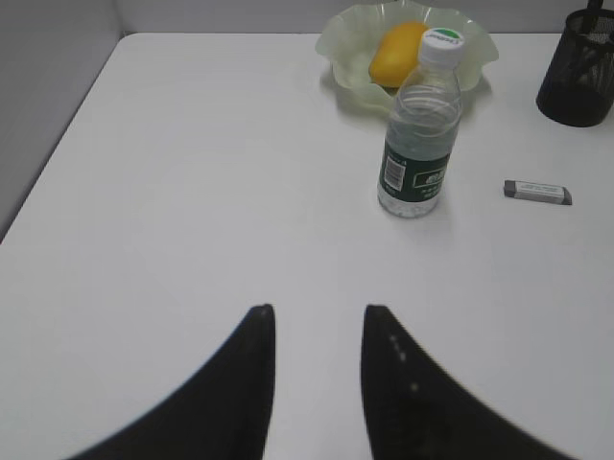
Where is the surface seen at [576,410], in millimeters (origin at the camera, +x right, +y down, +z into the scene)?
(189, 139, 334)

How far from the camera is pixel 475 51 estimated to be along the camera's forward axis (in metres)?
0.572

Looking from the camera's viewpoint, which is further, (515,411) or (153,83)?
(153,83)

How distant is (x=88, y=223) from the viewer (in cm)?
45.4

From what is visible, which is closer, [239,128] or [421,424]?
[421,424]

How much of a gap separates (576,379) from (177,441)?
36.7 cm

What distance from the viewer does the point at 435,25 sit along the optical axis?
615 mm

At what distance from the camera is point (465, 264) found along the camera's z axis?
417 mm

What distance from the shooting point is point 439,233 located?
17.34 inches

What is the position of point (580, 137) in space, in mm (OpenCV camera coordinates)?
(303, -84, 526)

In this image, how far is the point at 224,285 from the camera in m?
0.406

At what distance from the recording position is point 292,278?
1.344ft

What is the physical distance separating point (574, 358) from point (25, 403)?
40.5 cm

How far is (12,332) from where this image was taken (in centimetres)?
38.0

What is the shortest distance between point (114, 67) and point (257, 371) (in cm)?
63.8

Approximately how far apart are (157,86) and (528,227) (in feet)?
1.516

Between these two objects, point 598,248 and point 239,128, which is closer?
point 598,248
